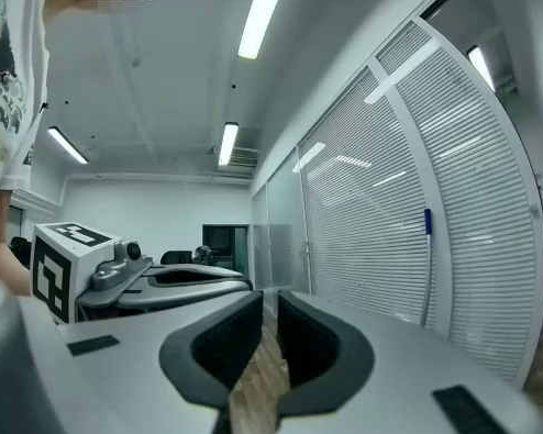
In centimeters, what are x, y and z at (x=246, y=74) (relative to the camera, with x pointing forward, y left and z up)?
(209.9, 39.1, 226.4)

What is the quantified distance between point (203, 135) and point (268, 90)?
5.704ft

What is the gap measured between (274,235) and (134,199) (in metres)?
3.482

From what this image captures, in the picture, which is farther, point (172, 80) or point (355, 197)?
point (172, 80)

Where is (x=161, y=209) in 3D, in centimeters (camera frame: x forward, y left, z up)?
(356.1, 266.7, 16.6)

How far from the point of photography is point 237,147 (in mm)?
3105

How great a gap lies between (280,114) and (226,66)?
1.132 meters

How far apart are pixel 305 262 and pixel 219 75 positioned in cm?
294.7

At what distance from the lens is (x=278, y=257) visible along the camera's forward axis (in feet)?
8.246

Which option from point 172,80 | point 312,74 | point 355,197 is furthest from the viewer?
point 172,80

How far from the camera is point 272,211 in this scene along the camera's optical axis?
2.833 metres

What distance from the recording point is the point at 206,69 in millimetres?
1869

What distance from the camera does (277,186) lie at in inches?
103.01

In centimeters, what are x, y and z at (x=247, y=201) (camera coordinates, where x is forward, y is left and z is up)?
(442.8, 63.9, 41.5)

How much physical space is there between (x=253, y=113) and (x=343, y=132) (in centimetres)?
241.4

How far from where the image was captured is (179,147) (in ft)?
11.200

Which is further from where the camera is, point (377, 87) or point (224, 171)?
point (224, 171)

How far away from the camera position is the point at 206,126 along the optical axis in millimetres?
3072

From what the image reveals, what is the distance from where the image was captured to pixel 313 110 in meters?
1.593

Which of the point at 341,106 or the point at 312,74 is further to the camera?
the point at 312,74

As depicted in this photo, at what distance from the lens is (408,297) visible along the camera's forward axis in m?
0.731

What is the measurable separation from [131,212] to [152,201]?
58.1 centimetres

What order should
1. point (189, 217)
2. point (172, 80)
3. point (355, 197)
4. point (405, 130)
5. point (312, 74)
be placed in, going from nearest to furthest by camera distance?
point (405, 130), point (355, 197), point (312, 74), point (172, 80), point (189, 217)
